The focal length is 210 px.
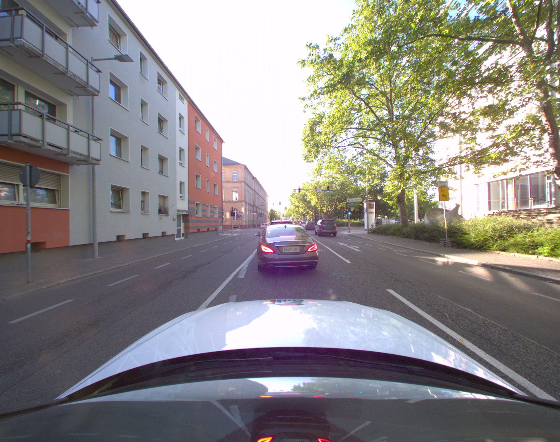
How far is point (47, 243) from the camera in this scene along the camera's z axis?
7493 millimetres

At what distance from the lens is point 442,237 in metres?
11.8

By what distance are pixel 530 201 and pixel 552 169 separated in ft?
57.1

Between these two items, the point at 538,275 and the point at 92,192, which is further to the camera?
the point at 92,192

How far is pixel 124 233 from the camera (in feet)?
36.0

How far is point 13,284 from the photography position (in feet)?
17.9

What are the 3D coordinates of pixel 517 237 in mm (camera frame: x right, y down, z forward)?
(9034, 698, 8116)

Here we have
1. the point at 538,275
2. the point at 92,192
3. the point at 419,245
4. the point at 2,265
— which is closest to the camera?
the point at 538,275

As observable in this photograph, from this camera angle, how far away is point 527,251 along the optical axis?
25.3 ft

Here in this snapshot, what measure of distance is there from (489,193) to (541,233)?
20.1m

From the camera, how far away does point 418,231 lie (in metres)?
14.0

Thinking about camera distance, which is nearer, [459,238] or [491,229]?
[491,229]

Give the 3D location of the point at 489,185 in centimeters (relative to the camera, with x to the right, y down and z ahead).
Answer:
(2224, -366, 2268)

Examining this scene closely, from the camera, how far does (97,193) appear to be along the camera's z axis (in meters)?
9.48

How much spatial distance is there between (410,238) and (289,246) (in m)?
13.0

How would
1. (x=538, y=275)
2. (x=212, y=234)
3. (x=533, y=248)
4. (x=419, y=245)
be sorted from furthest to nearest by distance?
(x=212, y=234) > (x=419, y=245) > (x=533, y=248) > (x=538, y=275)

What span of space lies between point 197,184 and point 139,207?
30.0 ft

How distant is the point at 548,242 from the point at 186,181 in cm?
2089

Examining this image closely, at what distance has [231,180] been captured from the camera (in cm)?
4468

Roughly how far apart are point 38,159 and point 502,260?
16.5 meters

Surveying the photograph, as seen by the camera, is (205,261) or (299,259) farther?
(205,261)

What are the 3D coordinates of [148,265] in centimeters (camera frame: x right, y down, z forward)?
(-519, 174, 804)

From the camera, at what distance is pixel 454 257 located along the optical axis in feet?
27.9
